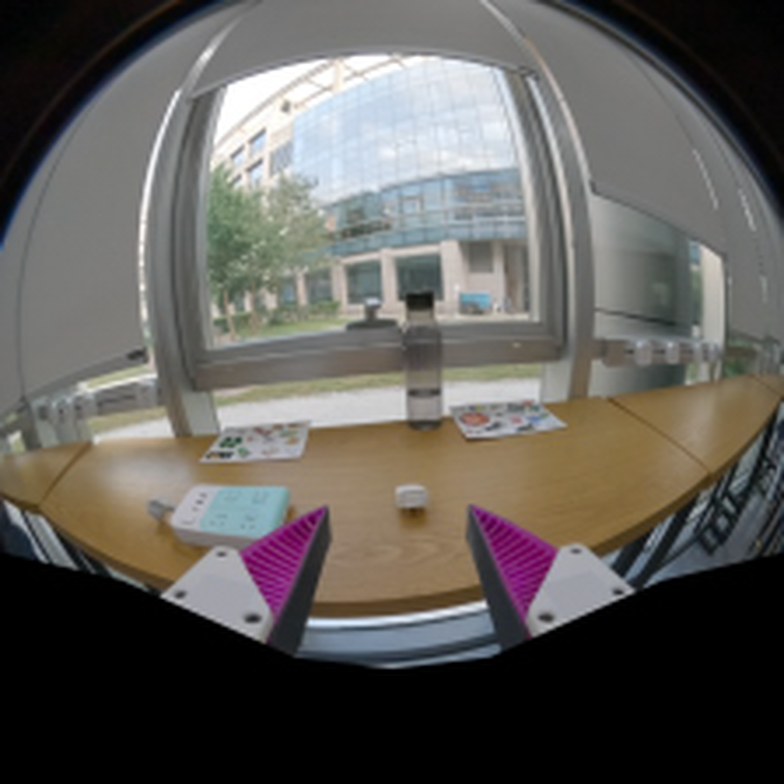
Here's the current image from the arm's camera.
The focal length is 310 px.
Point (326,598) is 0 millimetres above the table.
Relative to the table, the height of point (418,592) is 0 millimetres.
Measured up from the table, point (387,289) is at 257 millimetres.
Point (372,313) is 206 millimetres above the table.
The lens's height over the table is 262 millimetres.
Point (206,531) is 30 millimetres above the table.
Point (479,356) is 101 millimetres above the table.
